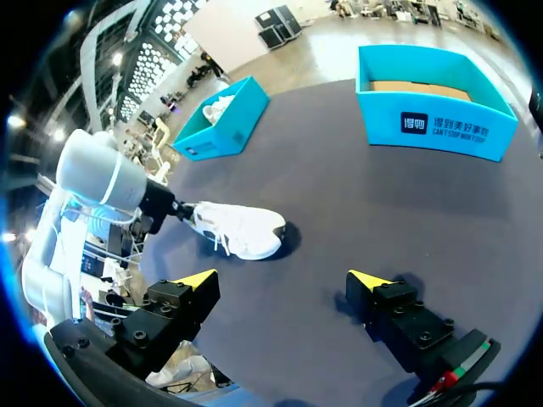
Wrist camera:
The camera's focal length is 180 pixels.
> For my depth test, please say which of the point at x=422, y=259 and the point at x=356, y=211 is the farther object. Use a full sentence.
Comparing how far the point at x=422, y=259 and the point at x=356, y=211 are from the camera, the farther is the point at x=356, y=211.
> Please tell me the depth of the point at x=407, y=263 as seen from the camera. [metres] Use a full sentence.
In camera coordinates, the point at x=407, y=263 has a depth of 0.236 meters.
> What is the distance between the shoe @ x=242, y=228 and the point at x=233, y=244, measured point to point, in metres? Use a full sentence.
In the real scene, the shoe @ x=242, y=228 and the point at x=233, y=244 are separated by 0.045 meters, point to point.
